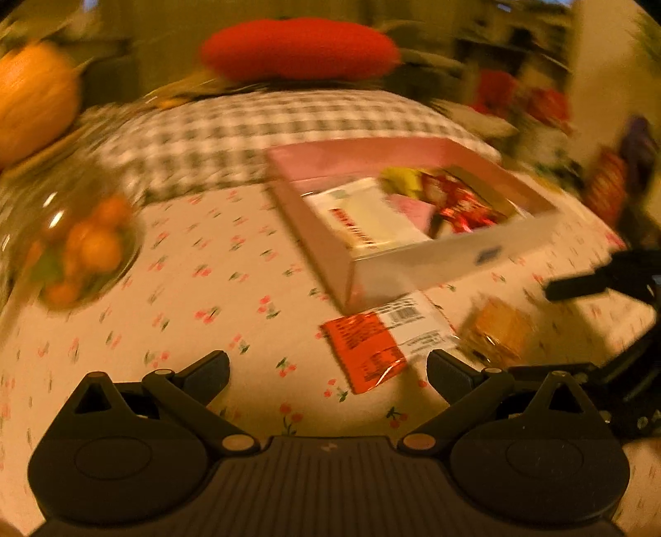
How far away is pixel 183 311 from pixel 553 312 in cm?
28.3

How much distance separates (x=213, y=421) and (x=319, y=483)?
0.034 m

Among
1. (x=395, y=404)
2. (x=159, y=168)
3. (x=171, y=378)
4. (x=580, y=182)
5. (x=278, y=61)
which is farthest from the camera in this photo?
(x=580, y=182)

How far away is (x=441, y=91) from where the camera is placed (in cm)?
181.8

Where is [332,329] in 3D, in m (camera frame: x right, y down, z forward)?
(0.002, 0.029, 0.182)

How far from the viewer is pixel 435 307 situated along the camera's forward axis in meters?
0.192

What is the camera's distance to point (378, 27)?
4.182ft

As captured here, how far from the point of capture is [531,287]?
22.1 centimetres

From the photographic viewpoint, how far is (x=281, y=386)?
0.161 m

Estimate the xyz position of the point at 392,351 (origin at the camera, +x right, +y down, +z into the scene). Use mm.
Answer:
(36, 40, 167)

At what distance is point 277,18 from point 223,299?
50.8 centimetres

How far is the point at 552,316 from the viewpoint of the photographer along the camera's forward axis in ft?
0.646

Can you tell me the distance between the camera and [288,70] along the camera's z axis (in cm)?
38.6

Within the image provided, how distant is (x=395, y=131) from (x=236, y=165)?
20.5 centimetres

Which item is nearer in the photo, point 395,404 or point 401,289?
point 395,404

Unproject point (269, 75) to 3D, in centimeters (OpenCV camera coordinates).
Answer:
(-9.4, -32.7, 40.5)

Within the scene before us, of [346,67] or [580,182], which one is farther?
[580,182]

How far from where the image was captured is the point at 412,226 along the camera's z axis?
0.195 metres

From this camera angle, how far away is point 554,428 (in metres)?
0.053

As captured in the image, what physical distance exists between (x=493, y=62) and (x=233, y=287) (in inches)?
93.35

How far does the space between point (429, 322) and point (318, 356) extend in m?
0.070

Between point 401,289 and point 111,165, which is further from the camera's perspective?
point 111,165

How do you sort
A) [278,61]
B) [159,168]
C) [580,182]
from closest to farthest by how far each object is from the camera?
[159,168] → [278,61] → [580,182]
